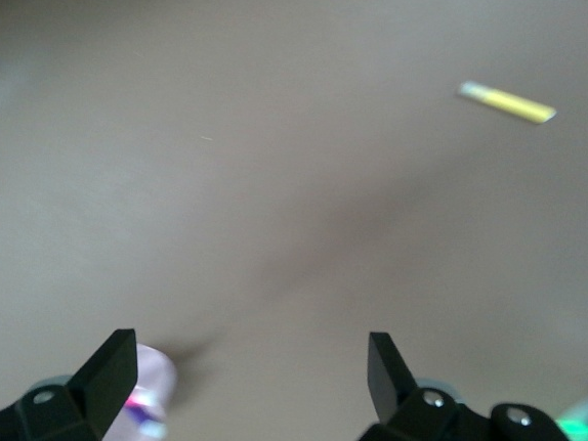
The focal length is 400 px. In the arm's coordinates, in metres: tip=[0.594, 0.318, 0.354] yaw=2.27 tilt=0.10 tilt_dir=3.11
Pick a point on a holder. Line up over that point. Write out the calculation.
Holder: at (149, 380)
Spot straight below the gripper: (254, 231)
Offset right in the image ≈ -0.136 m
Offset up in the image ≈ -0.187 m
Image right, in the arm's axes = (cos(yaw), sin(yaw)) = (cos(2.27), sin(2.27)) = (-0.644, 0.765)
Image up, in the arm's axes = (-sin(yaw), cos(yaw)) = (-0.765, -0.644)
Move = offset right · image right + offset up · image up = -0.136 · (-0.644, 0.765) + (-0.187) · (-0.765, -0.644) = (0.231, 0.016) m
New position = tip + move = (0.594, 0.318) + (0.231, 0.016) = (0.825, 0.334) m
Distance to move = √(0.231² + 0.016²) = 0.232 m
Lined up before moving (within 0.02 m)? 0.232 ≥ 0.02, so no
